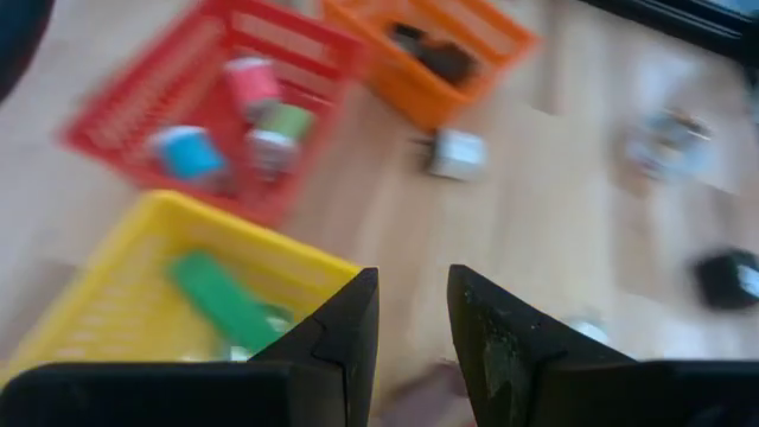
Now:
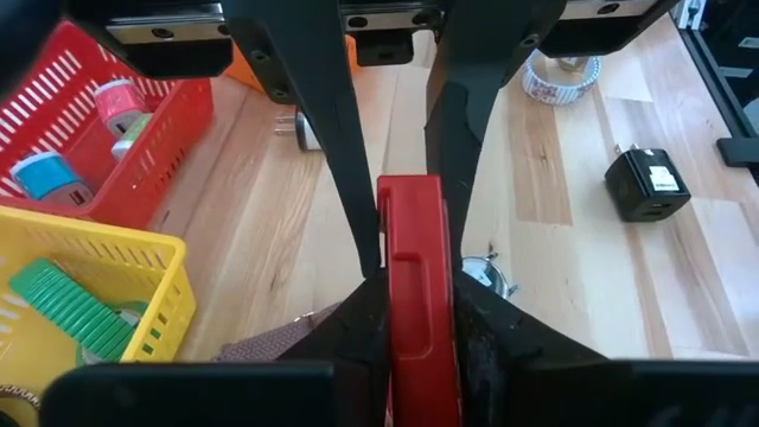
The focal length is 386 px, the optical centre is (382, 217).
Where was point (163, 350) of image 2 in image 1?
hidden
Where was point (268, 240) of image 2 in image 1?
[394, 264]
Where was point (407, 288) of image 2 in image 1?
moved
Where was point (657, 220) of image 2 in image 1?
[738, 316]
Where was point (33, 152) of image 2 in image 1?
[167, 122]
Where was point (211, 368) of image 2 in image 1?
on the gripper
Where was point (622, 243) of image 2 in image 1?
[704, 331]
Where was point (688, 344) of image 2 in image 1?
out of view
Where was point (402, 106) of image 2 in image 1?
[517, 147]
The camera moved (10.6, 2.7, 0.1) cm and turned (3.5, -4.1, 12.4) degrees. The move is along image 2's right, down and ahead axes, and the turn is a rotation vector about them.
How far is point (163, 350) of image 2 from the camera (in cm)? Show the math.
In image 1: hidden, so can't triangulate
Estimated depth ≈ 18.5 cm
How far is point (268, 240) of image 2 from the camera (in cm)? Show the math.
In image 1: (394, 264)
Lens distortion: small
Without the rotation = (394, 264) rotated by (-3.5, 4.1, -12.4) degrees = (434, 282)
Parallax in x = 434 - 268 = 166 px
Pixels from centre = 434 - 382 = 52 px
Depth = (focal length × move right - pixels from centre × move ahead) / parallax = (386 × 10.6 - 52 × 0.1) / 166 = (4091.6 - 5.2) / 166 = 4086.4 / 166 = 24.6 cm
